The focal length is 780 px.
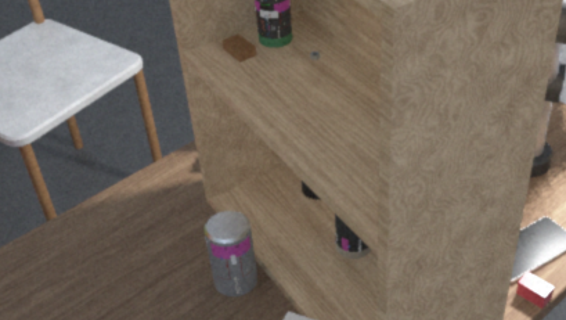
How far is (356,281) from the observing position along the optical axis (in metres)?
1.16

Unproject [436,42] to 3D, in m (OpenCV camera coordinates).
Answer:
(0.133, -0.102, 0.673)

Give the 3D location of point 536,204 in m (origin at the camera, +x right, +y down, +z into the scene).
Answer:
(0.424, 0.074, 1.281)

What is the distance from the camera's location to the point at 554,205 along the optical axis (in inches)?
50.20

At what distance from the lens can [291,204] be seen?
1.30 m

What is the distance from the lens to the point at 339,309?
1120 mm

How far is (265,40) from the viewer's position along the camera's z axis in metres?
1.13

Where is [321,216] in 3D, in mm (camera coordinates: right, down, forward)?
(63, 93, 1271)

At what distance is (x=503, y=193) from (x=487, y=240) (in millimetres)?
69

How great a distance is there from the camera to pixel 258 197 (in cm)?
131.8

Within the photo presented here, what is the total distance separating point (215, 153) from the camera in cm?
127.6

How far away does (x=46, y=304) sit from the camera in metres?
1.19

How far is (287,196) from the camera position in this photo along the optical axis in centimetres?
131.6
